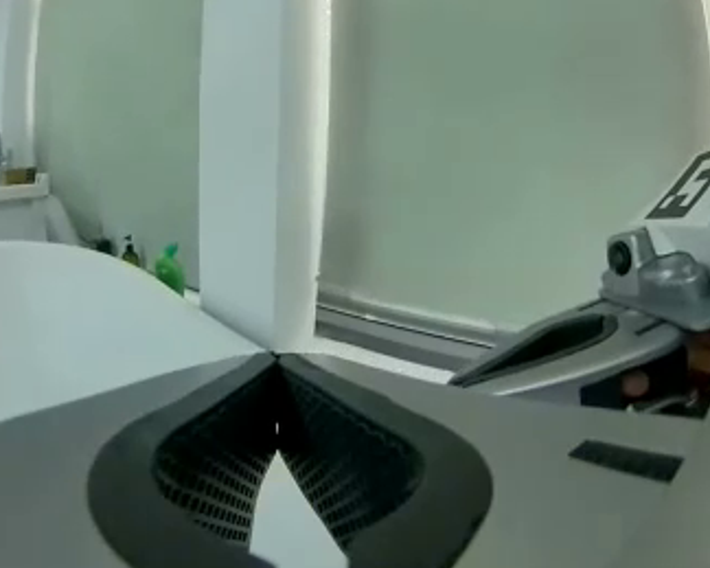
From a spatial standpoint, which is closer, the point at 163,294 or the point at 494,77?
the point at 494,77

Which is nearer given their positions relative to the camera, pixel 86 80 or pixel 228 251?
pixel 228 251

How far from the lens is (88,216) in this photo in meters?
1.06

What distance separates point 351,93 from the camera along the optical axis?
60.8 cm

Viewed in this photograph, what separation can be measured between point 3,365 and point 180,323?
0.43 metres

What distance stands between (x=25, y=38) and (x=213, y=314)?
6.224 ft

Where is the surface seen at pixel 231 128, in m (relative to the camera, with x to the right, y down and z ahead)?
(-0.226, -0.288, 0.537)

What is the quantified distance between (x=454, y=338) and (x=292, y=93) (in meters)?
0.64

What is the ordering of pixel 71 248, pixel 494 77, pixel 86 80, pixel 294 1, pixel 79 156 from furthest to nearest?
pixel 79 156 > pixel 86 80 > pixel 71 248 > pixel 494 77 > pixel 294 1

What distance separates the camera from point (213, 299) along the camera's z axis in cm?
67.3

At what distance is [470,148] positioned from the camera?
1.911 feet

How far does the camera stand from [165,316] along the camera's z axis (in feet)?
2.15

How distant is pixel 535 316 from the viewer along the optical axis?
2.120 ft

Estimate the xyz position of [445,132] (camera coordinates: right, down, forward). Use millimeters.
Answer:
(182, -274, 585)

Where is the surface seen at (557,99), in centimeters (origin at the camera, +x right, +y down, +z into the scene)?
(37.6, -29.6, 50.4)

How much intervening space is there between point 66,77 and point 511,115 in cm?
166.5

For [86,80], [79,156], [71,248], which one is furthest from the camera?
[79,156]

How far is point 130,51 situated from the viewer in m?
0.75

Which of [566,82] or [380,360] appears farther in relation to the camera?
[380,360]

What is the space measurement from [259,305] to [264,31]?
52.5 centimetres

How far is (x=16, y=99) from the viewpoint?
3.127ft

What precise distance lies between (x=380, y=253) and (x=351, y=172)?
0.591ft

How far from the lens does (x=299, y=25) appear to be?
0.48 m
